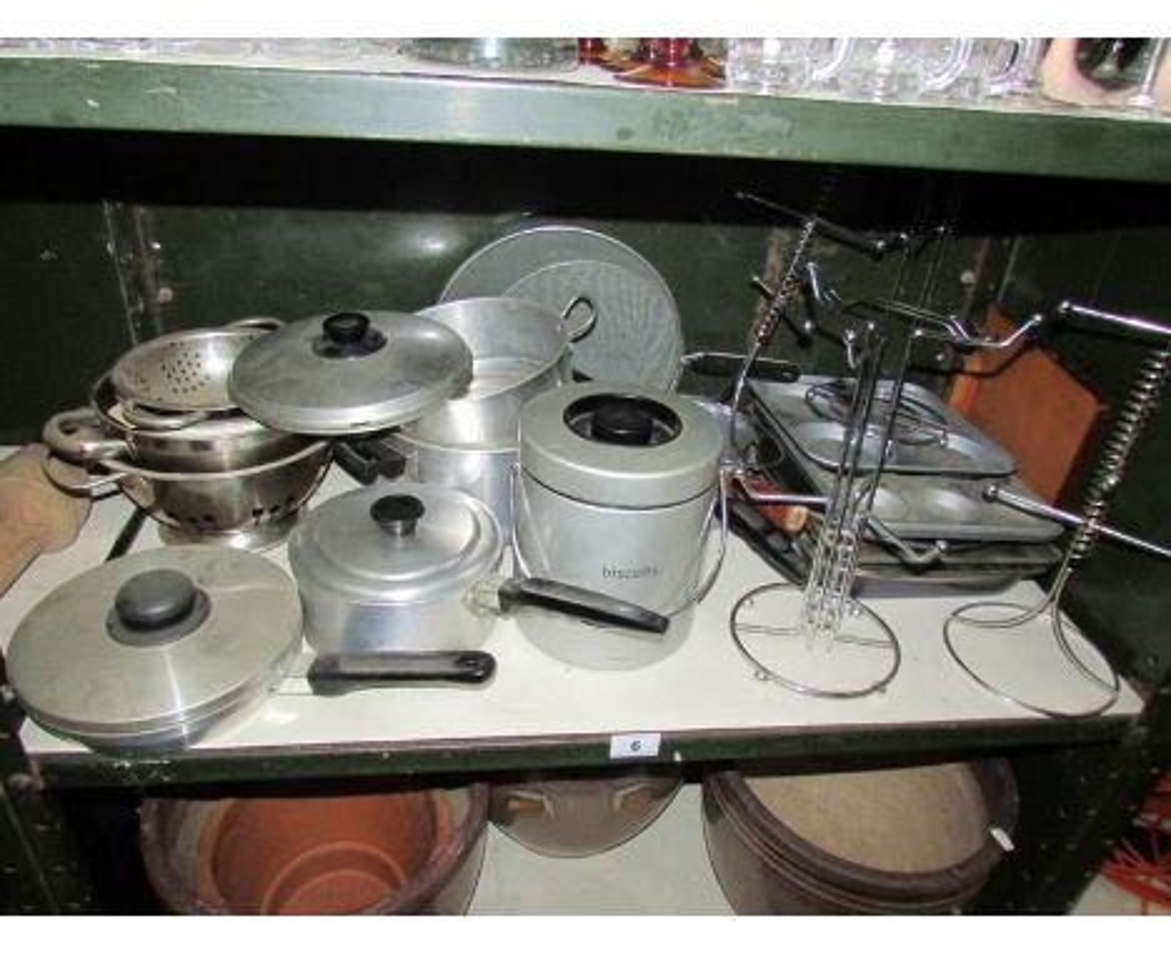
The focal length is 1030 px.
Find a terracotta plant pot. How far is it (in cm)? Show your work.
Pixel: (319, 852)
Endpoints: (143, 857), (481, 849)
Size in pixels = √((481 − 143)² + (857 − 849)²) = 338 px
Physical size ≈ 33.0 cm
Distance = focal length × physical size ÷ size in pixels = 1030 × 33.0 ÷ 338 = 100.6 cm
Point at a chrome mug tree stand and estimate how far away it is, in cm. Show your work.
Pixel: (851, 486)
Endpoints: (821, 696), (861, 236)
Size in pixels = √((861 − 821)² + (696 − 236)²) = 462 px
Physical size ≈ 38.6 cm
Distance = focal length × physical size ÷ size in pixels = 1030 × 38.6 ÷ 462 = 86.1 cm
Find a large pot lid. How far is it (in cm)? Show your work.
Pixel: (156, 646)
Endpoints: (16, 689), (299, 604)
Size in pixels = √((299 − 16)² + (689 − 604)²) = 295 px
Physical size ≈ 21.0 cm
Distance = focal length × physical size ÷ size in pixels = 1030 × 21.0 ÷ 295 = 73.3 cm
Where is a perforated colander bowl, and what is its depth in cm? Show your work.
Pixel: (186, 369)
Endpoints: (118, 394), (278, 324)
Size in pixels = √((278 − 118)² + (394 − 324)²) = 175 px
Physical size ≈ 15.7 cm
Distance = focal length × physical size ÷ size in pixels = 1030 × 15.7 ÷ 175 = 92.4 cm
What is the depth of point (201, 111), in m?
0.600
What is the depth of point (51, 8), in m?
0.599
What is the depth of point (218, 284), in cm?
102.1
